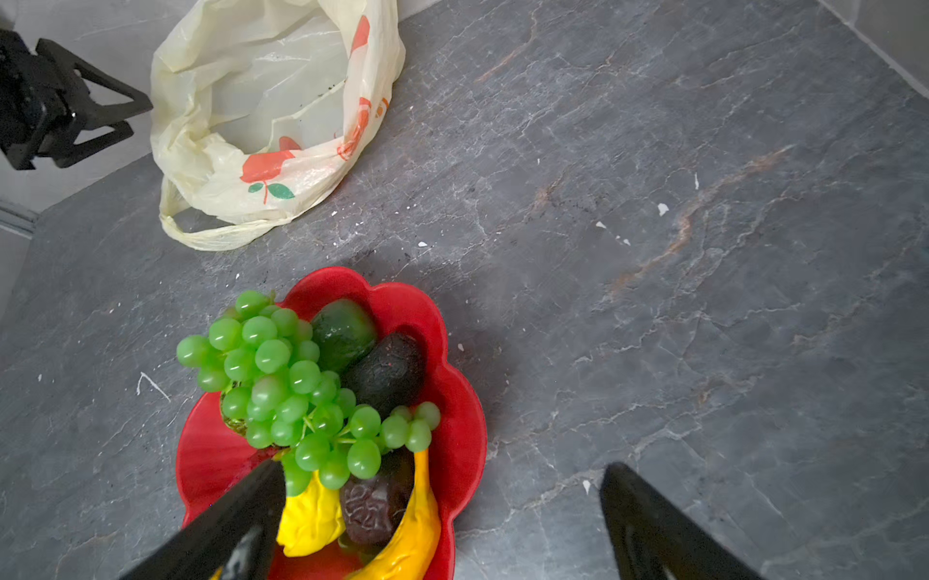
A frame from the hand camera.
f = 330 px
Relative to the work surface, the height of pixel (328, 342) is 61 mm.
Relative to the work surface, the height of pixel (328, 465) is 82 mm.
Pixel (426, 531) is 53 mm above the work surface.
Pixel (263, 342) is 114 mm above the work surface.
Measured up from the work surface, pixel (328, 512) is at 47 mm.
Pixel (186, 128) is 78 mm above the work surface.
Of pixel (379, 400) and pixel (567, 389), pixel (567, 389) is lower.
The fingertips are 168 mm off the work surface.
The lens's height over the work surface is 269 mm.
